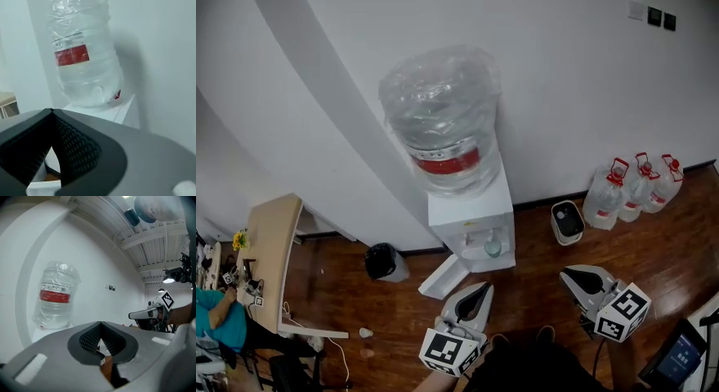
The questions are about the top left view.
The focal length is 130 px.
Measured from the camera, point (x=122, y=66) is 81.2 cm away.
The camera is separated from the bottle @ (x=83, y=57) by 42.9 cm.
Of point (x=42, y=68) and point (x=138, y=18), the more distant from the viewpoint is point (x=42, y=68).
By my estimate, point (x=162, y=26) is 62.8 cm from the camera.
The camera is separated from point (x=47, y=5) by 74.1 cm.
In camera coordinates, point (x=103, y=16) has a depth of 41.3 cm.
Measured from the camera, point (x=160, y=114) is 84.8 cm away.
The distance of the bottle @ (x=83, y=57) from point (x=160, y=114) is about 64.9 cm.
